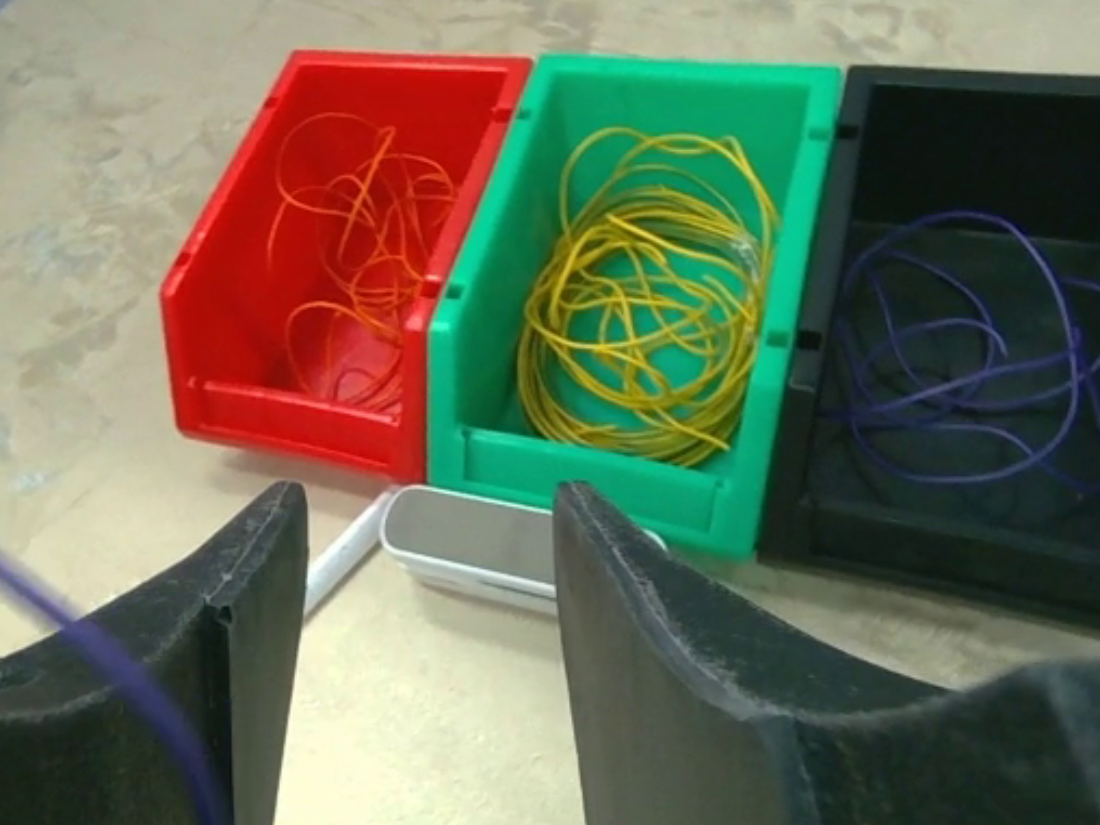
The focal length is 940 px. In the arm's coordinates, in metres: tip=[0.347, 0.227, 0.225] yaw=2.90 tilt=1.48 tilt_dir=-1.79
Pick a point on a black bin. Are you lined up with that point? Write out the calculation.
Black bin: at (1079, 159)
Spot straight below the gripper: (602, 777)
Error right in the image ≈ 0.199 m
Error up in the image ≈ 0.188 m
Image right, in the arm's axes = (cos(yaw), sin(yaw)) = (cos(2.90), sin(2.90)) = (-0.971, 0.239)
Image up, in the arm's axes = (-sin(yaw), cos(yaw)) = (-0.239, -0.971)
Move = error right × image right + error up × image up = 0.199 × (-0.971, 0.239) + 0.188 × (-0.239, -0.971) = (-0.238, -0.135) m
Target = tip + move = (0.347, 0.227) + (-0.238, -0.135) = (0.109, 0.092) m
Distance to move = √((-0.238)² + (-0.135)²) = 0.274 m
Lined up (within 0.02 m)? 0.274 ≥ 0.02, so no
